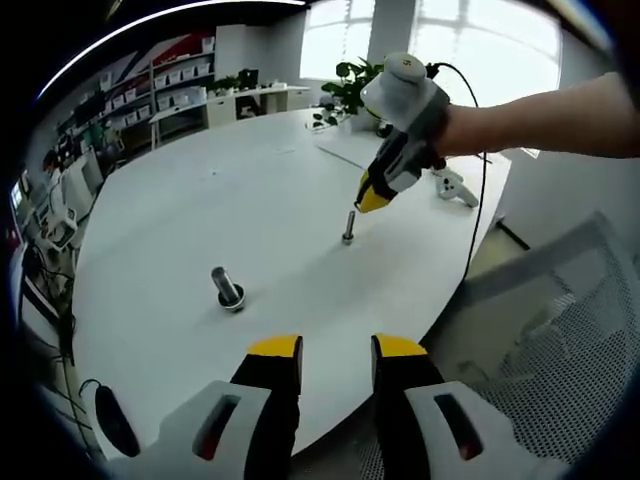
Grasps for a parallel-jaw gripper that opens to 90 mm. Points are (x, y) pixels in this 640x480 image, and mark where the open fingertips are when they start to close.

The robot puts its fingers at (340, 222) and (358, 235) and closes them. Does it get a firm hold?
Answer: Yes

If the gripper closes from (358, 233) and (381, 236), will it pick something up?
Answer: No

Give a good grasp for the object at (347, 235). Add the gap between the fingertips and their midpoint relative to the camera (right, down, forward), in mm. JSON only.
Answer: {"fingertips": [[337, 225], [362, 231]], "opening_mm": 40, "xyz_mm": [26, -23, 332]}

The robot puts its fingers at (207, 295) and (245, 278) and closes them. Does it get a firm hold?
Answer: Yes

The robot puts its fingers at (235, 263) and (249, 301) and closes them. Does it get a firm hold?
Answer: No

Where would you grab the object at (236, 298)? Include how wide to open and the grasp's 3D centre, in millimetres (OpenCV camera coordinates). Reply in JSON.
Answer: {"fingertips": [[212, 296], [240, 280]], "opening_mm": 41, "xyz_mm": [-127, 54, 228]}

